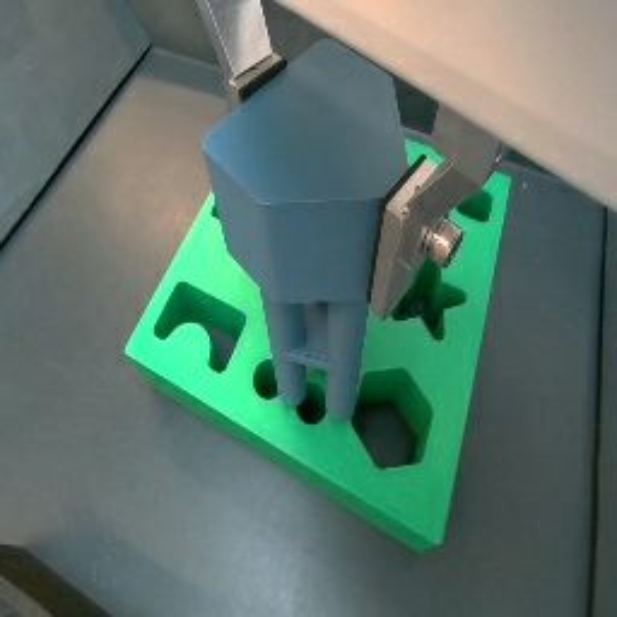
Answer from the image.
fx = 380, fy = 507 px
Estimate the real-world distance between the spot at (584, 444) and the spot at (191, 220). Roughly 0.368 metres.
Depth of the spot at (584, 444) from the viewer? Roughly 0.282 metres.
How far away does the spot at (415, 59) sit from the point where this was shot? Roughly 0.077 metres.
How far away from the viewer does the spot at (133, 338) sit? Roughly 0.276 metres.
